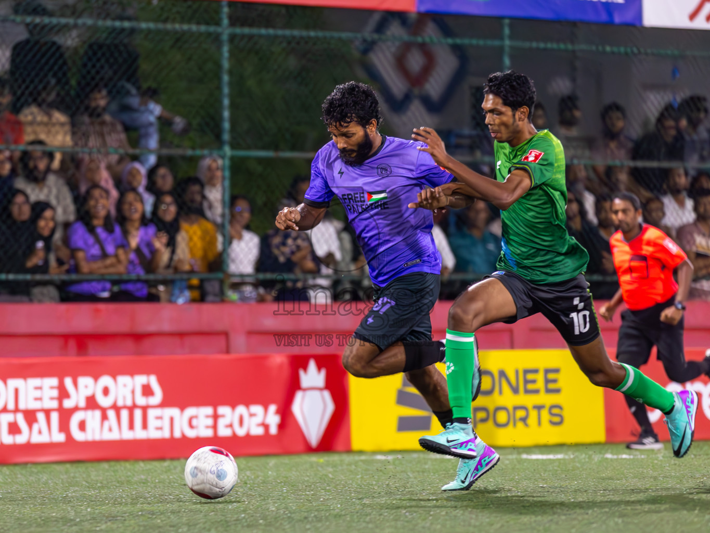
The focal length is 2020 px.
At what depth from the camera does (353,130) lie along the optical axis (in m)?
10.7

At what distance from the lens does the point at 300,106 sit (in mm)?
27468

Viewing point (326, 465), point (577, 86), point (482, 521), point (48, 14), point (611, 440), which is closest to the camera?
point (482, 521)

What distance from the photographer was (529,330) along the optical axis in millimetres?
19564

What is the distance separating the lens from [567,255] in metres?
10.9

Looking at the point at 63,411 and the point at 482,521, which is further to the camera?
the point at 63,411

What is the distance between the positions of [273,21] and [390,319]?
14.1 meters

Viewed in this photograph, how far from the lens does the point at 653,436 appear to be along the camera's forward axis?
15.8 meters

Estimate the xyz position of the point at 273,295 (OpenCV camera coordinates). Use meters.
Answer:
(-0.78, 0.28, 19.34)

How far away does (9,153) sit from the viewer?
18248mm

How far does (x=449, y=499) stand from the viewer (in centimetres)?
984

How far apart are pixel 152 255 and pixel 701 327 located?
219 inches

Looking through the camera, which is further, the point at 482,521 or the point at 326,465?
the point at 326,465

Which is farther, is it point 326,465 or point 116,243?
point 116,243

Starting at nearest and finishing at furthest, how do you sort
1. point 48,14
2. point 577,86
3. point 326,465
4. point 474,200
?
1. point 474,200
2. point 326,465
3. point 48,14
4. point 577,86

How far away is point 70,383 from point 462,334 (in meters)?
5.49

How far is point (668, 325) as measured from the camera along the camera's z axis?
15.9 m

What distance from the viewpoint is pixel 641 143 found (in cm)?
2271

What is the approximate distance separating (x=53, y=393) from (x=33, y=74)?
443cm

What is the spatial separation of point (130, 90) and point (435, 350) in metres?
9.41

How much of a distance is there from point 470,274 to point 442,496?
987 centimetres

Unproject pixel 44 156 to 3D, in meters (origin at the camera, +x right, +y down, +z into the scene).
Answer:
(-2.84, -1.00, 18.42)

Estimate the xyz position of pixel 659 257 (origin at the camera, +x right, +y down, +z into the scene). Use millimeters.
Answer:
(2365, -67, 15673)
